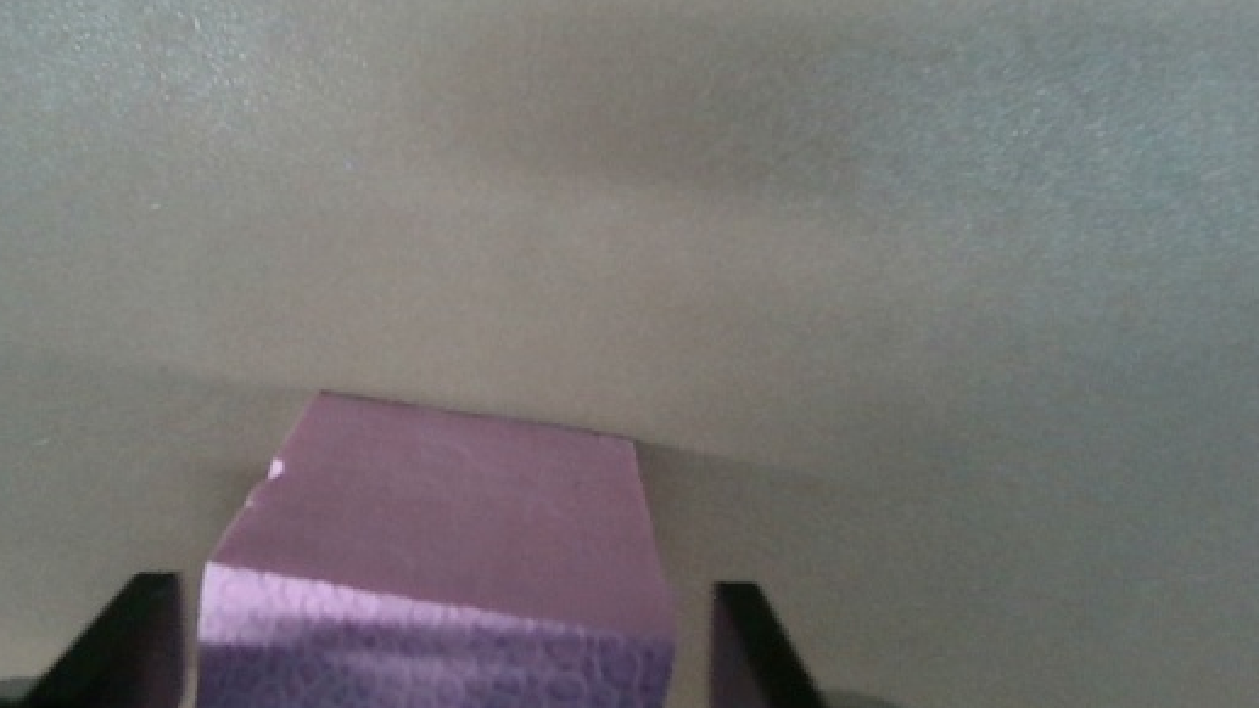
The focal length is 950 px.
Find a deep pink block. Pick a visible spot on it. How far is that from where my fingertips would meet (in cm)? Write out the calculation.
Where the fingertips would meet: pixel (447, 634), depth: about 16.4 cm
Deep pink block: pixel (437, 631), depth: about 11.9 cm
Forward = object depth - fingertip depth = 11.9 - 16.4 = -4.5 cm
Right of the fingertips: about 0.2 cm
Down from the fingertips: about -1.8 cm
Distance = sqrt(forward^2 + right^2 + down^2) = sqrt((-4.5)^2 + 0.2^2 + (-1.8)^2) = 4.9 cm
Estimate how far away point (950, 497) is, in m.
0.178
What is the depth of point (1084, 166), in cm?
16.4
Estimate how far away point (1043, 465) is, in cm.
17.6
